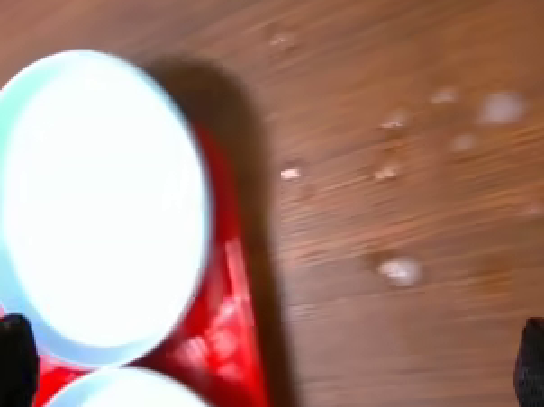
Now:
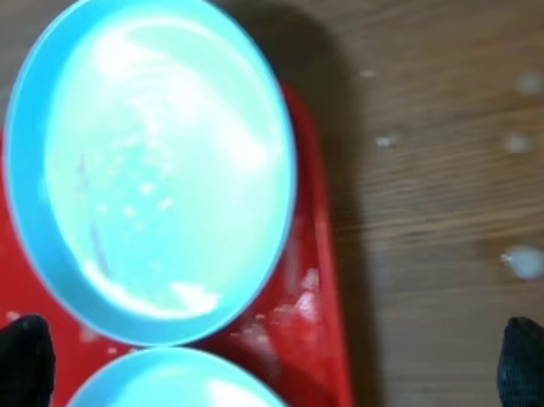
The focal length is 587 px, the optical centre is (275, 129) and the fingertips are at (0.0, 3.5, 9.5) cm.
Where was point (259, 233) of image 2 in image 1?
[183, 262]
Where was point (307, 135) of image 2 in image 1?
[221, 173]
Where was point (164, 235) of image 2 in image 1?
[105, 270]
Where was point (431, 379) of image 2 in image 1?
[332, 378]
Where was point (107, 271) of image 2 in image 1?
[59, 306]
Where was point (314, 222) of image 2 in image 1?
[231, 248]
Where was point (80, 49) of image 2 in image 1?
[26, 111]
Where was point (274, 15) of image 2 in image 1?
[192, 71]
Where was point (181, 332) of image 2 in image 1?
[123, 353]
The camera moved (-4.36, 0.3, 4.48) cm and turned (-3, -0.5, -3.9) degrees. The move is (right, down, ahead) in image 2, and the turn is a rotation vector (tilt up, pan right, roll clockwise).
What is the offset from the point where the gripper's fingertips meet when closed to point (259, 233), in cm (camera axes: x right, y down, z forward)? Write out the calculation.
Match in image 1: (183, 262)
Lens distortion: small
With the camera's turn undone = (183, 262) rotated by (3, 0.5, 3.9) degrees = (181, 224)
Disparity in x = 181 - 259 = -78 px
Pixels from centre = 181 - 275 = -94 px
Depth = (focal length * move right - pixels from centre * move ahead) / disparity = (587 * (-4.36) - (-94) * 4.48) / (-78) = (-2559.32 - (-421.12)) / (-78) = -2138.2 / (-78) = 27.4 cm
Right of the camera = (x - centre x) * depth / focal length = (259 - 275) * 27.4 / 587 = -0.7 cm
Down from the camera = (y - centre y) * depth / focal length = (233 - 129) * 27.4 / 587 = 4.9 cm
Offset = (right, down, depth) - fingertips = (-0.7, 4.9, 27.4) - (0.0, 3.5, 9.5) = (-0.7, 1.4, 17.9) cm
Between the fingers? no
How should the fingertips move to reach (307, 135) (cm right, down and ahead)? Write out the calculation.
Match in image 1: (221, 173)
Lens distortion: small
With the camera's turn undone = (221, 173) rotated by (3, 0.5, 3.9) degrees = (224, 139)
Disparity in x = 224 - 307 = -83 px
Pixels from centre = 224 - 275 = -51 px
Depth = (focal length * move right - pixels from centre * move ahead) / disparity = (587 * (-4.36) - (-51) * 4.48) / (-83) = (-2559.32 - (-228.48)) / (-83) = -2330.84 / (-83) = 28.1 cm
Right of the camera = (x - centre x) * depth / focal length = (307 - 275) * 28.1 / 587 = 1.5 cm
Down from the camera = (y - centre y) * depth / focal length = (135 - 129) * 28.1 / 587 = 0.3 cm
Offset = (right, down, depth) - fingertips = (1.5, 0.3, 28.1) - (0.0, 3.5, 9.5) = (1.5, -3.2, 18.6) cm
Between the fingers? no
